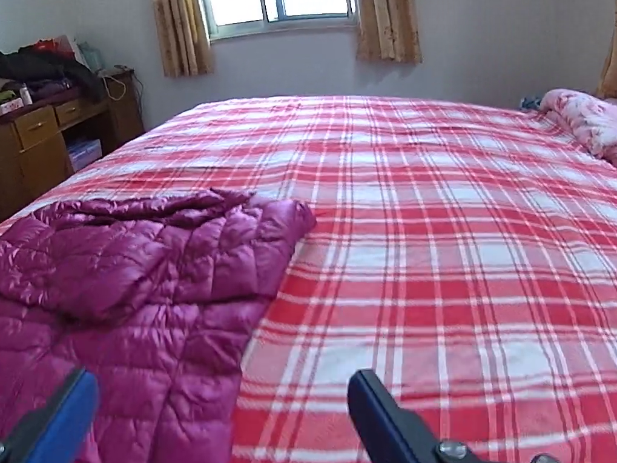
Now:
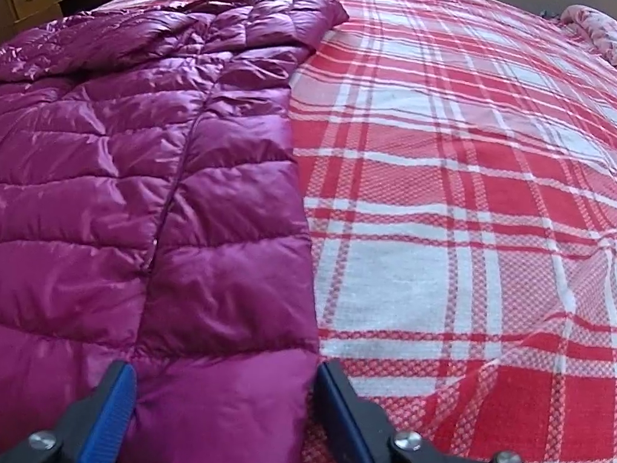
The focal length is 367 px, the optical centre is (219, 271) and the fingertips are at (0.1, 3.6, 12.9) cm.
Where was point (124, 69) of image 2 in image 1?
[104, 325]
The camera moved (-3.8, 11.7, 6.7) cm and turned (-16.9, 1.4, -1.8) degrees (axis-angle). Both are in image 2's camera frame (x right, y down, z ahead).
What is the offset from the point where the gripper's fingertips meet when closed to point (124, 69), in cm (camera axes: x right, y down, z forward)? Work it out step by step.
Same point in image 1: (104, 325)
Lens distortion: too large to triangulate
Depth ≈ 26.6 cm
Right of the camera ≈ -8.0 cm
Down from the camera ≈ -16.8 cm
Offset = (right, down, depth) - fingertips = (-8.0, -16.8, 26.6) - (0.1, 3.6, 12.9) = (-8.1, -20.4, 13.7) cm
If I closed now, would that point be between the fingertips? no
